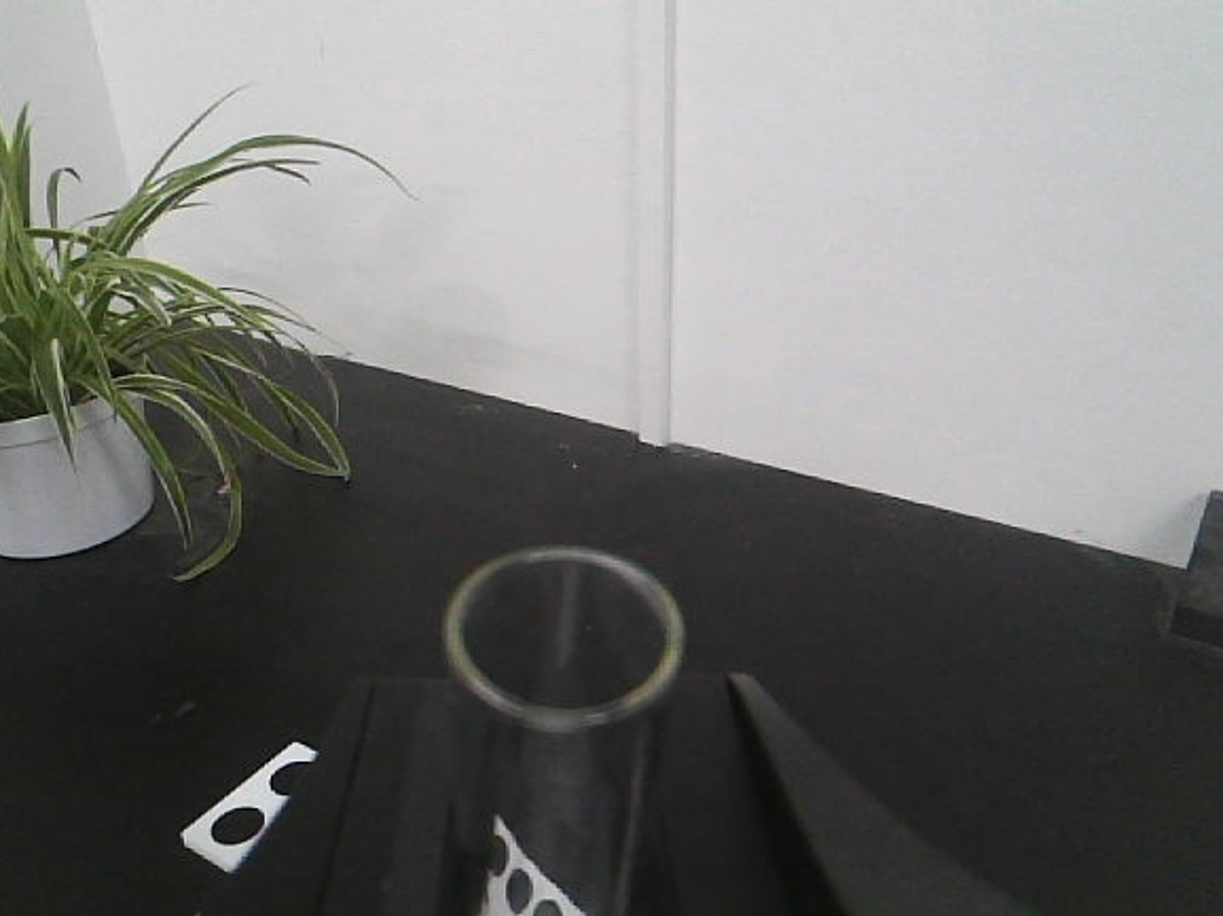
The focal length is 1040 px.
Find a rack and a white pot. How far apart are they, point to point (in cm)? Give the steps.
Rack: pixel (252, 804), depth ≈ 48.1 cm
White pot: pixel (37, 477), depth ≈ 79.6 cm
Difference in the image plane ≈ 29.1 cm
Depth difference = 79.6 - 48.1 = 31.5 cm
Distance = sqrt(difference in the image plane^2 + depth difference^2) = sqrt(29.1^2 + 31.5^2) = 42.9 cm
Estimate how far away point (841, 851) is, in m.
0.081
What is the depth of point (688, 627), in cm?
72.1
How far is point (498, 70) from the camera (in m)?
0.908
